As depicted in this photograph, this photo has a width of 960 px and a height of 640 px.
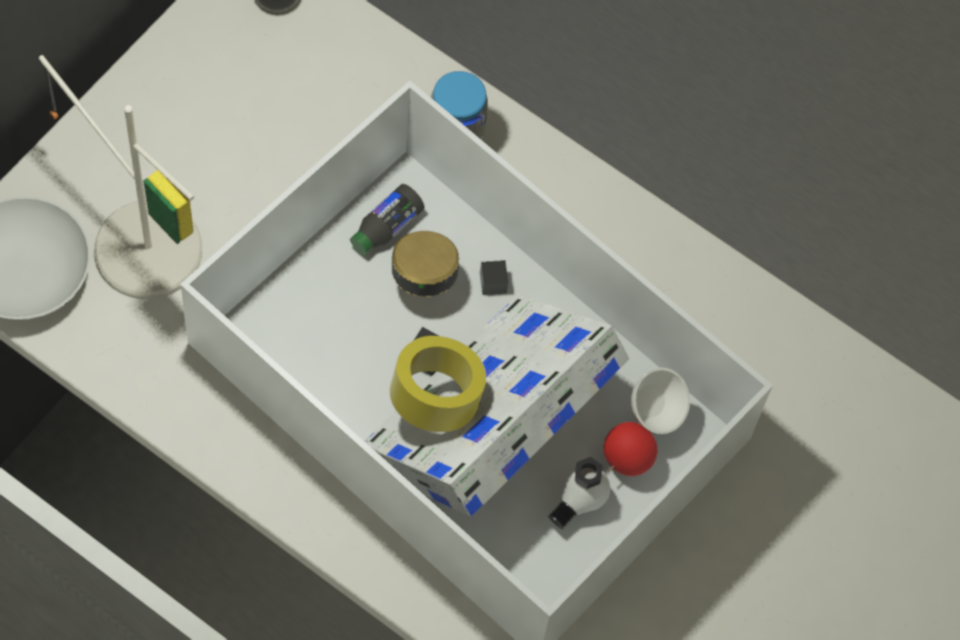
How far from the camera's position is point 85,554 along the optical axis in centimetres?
230.1

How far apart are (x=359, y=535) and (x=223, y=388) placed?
0.260 meters

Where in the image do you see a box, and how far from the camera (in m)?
[514,405], 2.846 m

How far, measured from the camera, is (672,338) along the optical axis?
2953 mm

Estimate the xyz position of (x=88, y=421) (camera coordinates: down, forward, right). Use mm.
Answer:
(164, 3845, -631)

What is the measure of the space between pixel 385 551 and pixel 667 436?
38.6 centimetres

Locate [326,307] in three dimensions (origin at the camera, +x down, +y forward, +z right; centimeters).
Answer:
(-1.6, 305.0, -19.6)

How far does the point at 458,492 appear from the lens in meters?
2.794

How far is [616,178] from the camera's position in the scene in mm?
3158

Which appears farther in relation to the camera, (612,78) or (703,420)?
(612,78)

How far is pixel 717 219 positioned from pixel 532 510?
124.0 cm

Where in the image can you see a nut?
[592, 465]

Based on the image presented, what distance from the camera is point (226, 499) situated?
2936 millimetres

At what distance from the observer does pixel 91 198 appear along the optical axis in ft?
10.169

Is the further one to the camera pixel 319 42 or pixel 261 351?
pixel 319 42

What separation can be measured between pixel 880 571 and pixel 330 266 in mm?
796

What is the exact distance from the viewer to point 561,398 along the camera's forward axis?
2859 mm

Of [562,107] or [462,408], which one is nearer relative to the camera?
[462,408]

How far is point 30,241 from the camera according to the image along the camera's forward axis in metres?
3.063
